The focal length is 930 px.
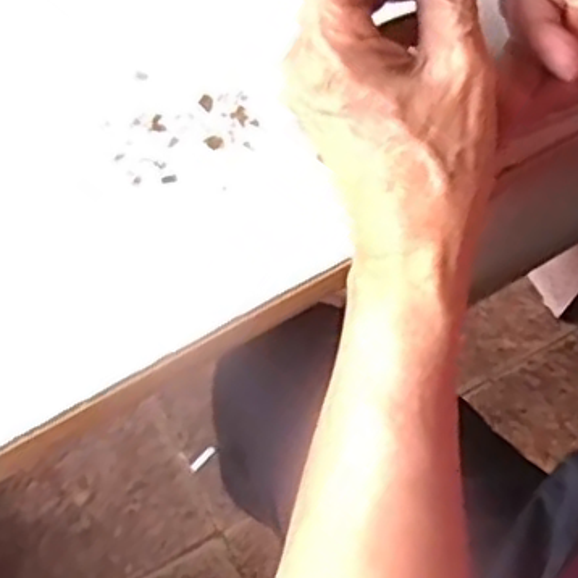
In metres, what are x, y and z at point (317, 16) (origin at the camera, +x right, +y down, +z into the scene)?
(0.010, -0.096, 0.323)

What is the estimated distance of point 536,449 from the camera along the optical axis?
1129 mm

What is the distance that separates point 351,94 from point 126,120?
0.131m

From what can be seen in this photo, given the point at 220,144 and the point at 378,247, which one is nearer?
the point at 378,247

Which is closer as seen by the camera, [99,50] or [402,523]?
[402,523]

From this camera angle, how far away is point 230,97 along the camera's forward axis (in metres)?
0.416

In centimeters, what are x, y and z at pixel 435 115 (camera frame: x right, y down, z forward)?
(5.2, -6.2, 32.5)

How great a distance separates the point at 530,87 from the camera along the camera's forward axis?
37.6 centimetres

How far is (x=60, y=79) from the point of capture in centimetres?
41.7

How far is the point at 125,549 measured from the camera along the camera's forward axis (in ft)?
3.644

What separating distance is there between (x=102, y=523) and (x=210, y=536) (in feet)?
0.417

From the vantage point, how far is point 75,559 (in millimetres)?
1103

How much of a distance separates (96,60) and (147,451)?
80.2 cm

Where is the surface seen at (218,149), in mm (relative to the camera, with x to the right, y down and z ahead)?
(-31, -62, 408)

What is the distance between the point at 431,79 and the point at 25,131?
0.190m

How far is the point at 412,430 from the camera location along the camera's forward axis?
32.8 cm

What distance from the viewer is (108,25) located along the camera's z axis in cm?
42.6

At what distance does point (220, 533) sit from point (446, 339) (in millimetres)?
854

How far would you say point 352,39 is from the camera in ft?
1.053

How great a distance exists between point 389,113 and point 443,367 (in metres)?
0.092

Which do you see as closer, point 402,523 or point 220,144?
point 402,523
